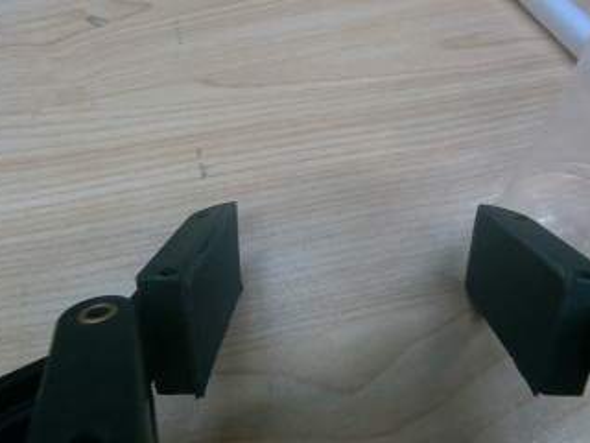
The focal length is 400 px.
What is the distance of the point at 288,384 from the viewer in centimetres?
9.5

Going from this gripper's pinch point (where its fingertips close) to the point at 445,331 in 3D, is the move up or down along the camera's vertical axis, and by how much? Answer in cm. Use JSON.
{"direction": "down", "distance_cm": 2.1}

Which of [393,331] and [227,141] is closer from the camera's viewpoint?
[393,331]

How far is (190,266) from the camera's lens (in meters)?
0.070

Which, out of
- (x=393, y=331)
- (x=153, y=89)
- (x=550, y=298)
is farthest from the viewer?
(x=153, y=89)

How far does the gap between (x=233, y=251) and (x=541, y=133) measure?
108 mm

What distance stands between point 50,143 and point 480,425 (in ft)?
0.481

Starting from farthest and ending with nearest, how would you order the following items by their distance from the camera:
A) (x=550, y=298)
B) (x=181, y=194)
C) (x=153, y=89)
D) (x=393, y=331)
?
(x=153, y=89) → (x=181, y=194) → (x=393, y=331) → (x=550, y=298)

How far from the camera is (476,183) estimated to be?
119 mm

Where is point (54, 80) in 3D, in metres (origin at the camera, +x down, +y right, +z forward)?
(-0.050, -0.085, 0.145)

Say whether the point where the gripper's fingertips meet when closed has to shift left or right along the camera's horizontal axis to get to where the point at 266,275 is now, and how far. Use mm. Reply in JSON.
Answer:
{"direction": "left", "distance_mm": 25}

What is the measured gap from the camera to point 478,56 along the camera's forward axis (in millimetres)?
144

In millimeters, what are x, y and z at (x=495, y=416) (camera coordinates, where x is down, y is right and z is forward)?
(45, 46, 89)

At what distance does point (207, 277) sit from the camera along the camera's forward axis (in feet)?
0.246

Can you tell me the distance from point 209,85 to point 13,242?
0.077m

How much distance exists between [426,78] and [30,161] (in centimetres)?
13.4

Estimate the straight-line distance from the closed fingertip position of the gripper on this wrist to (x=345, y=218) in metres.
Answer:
0.008

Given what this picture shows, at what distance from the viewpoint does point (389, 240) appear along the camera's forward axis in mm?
111

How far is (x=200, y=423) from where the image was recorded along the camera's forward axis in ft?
0.301

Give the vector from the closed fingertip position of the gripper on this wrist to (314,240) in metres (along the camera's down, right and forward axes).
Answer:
(-0.001, -0.012, 0.000)

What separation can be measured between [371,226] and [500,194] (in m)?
0.041

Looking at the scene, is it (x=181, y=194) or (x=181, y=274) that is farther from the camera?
(x=181, y=194)

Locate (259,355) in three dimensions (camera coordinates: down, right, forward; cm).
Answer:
(3.3, -0.9, 9.8)

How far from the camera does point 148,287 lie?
67 mm

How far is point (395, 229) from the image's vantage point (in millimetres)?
112

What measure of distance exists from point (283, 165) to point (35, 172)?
2.98 inches

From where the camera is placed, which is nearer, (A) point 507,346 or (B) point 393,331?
(A) point 507,346
